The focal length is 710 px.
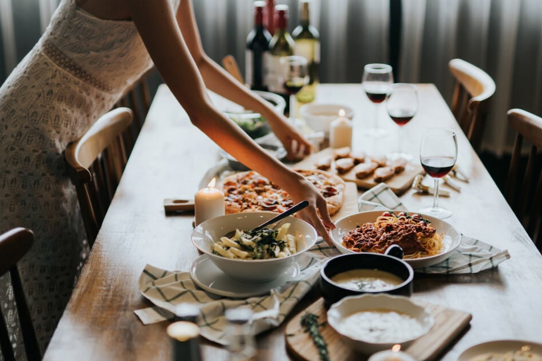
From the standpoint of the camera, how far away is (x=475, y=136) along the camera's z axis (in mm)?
2288

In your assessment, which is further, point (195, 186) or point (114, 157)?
point (114, 157)

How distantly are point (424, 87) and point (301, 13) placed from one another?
670 millimetres

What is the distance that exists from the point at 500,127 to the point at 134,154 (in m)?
2.27

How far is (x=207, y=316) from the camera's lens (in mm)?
1187

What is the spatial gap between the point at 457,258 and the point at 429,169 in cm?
27

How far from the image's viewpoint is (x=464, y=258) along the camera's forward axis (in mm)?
1383

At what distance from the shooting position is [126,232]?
1.56 m

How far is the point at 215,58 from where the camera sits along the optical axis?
3719 millimetres

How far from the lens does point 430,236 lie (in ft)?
4.58

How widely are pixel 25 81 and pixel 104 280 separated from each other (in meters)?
0.81

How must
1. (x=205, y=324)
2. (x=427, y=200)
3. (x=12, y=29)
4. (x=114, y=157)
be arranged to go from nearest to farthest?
(x=205, y=324), (x=427, y=200), (x=114, y=157), (x=12, y=29)

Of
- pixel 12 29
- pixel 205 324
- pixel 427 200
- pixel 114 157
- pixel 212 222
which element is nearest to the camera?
pixel 205 324

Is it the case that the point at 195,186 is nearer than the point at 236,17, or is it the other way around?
the point at 195,186

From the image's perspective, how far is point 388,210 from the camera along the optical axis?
1.57 m

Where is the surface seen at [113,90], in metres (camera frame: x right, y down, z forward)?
(-0.44, -0.25, 2.01)

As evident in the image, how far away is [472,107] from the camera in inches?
87.3

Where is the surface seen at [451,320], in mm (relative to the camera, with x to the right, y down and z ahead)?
(293, 228, 1155)

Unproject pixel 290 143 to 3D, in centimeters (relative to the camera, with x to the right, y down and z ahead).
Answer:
(6, -11, 207)

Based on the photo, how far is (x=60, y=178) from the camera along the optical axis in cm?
189

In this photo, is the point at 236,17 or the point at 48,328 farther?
the point at 236,17

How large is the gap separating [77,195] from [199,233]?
0.56 m

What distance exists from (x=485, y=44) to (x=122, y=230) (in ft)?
8.71
